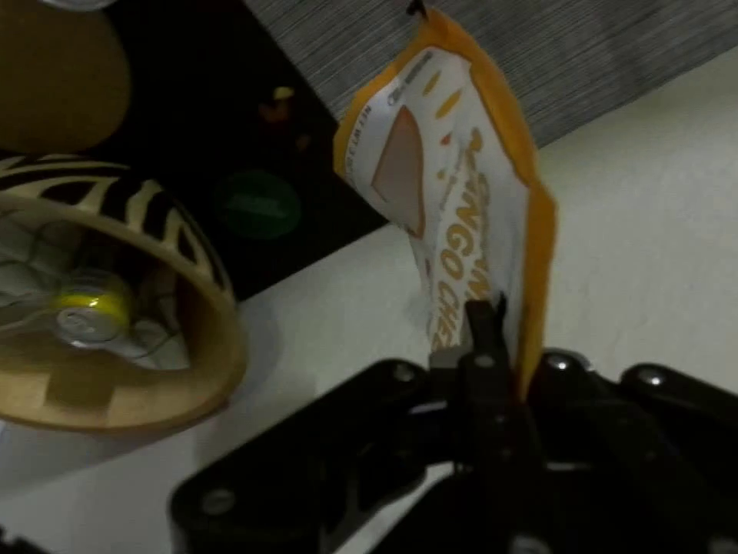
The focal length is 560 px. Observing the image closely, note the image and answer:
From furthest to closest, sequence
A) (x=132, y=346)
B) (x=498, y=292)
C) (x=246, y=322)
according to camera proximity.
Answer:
(x=246, y=322) > (x=132, y=346) > (x=498, y=292)

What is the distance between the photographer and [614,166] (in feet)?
1.533

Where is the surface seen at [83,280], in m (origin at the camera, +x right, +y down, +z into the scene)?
(-0.226, 0.003, 0.454)

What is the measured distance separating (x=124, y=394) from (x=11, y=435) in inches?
14.50

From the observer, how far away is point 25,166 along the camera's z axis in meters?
0.411

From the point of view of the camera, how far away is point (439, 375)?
5.11 inches

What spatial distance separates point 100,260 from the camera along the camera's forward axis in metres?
0.470

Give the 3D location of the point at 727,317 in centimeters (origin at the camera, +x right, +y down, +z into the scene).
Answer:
(22.6, 2.5, 34.8)

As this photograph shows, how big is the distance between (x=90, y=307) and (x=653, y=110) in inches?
19.33

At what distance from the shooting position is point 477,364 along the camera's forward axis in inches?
4.94

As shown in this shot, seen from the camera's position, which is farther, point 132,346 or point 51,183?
point 132,346

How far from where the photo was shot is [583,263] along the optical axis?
1.412ft

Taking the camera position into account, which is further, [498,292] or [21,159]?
[21,159]

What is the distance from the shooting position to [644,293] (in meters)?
0.388

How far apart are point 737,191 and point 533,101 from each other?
0.607ft

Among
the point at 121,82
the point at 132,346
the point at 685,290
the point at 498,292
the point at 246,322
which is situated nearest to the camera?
the point at 498,292

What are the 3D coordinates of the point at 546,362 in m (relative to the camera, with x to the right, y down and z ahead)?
(0.041, 0.020, 0.128)

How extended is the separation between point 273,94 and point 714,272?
1.206 feet

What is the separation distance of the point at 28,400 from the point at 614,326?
1.779 ft

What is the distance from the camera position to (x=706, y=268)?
14.71 inches

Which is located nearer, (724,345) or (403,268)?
(724,345)

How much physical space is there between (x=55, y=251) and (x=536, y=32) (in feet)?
1.469

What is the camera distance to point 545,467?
0.087m
